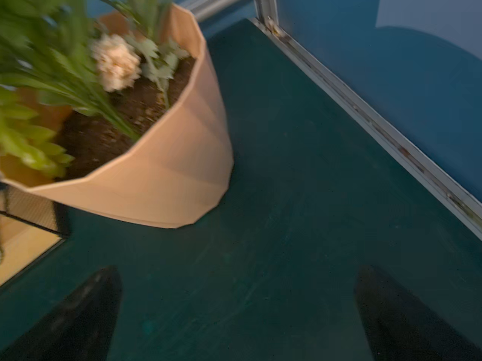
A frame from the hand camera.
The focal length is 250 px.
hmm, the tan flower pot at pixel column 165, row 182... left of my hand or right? left
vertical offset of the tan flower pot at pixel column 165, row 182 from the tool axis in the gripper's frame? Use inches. down by 1.4
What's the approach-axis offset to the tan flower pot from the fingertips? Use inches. 4.6
